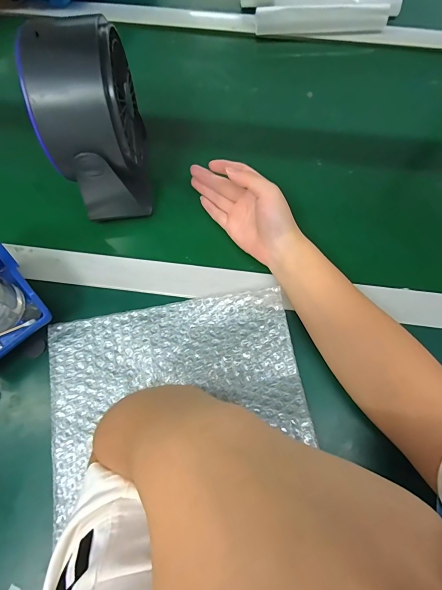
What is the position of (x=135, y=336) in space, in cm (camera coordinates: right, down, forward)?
(-9.1, 4.4, 36.5)

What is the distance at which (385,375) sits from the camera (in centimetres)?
30.4

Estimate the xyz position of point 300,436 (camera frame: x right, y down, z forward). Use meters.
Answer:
(0.076, 0.134, 0.326)

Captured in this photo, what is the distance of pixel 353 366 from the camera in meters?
0.32

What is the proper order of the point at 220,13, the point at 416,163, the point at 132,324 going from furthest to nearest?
1. the point at 220,13
2. the point at 416,163
3. the point at 132,324

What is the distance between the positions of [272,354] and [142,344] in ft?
0.45

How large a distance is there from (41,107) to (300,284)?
0.28m

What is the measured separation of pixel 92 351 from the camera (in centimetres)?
36.6

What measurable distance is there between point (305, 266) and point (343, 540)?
0.960 feet

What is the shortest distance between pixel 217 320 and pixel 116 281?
0.13 metres

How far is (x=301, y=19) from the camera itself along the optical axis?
0.53 metres

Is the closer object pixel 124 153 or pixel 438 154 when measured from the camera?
pixel 124 153

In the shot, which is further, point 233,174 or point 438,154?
point 438,154

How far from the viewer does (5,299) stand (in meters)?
0.35

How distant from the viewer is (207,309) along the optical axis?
0.37 meters

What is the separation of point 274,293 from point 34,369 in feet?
0.89

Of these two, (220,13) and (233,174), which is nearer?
(233,174)

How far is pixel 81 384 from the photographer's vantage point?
35.5cm

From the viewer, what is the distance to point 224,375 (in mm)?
355

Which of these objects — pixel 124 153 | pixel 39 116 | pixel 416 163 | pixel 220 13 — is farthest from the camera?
pixel 220 13

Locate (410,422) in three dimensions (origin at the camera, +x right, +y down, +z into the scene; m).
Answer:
(0.163, 0.110, 0.294)

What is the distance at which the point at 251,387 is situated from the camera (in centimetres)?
35.2
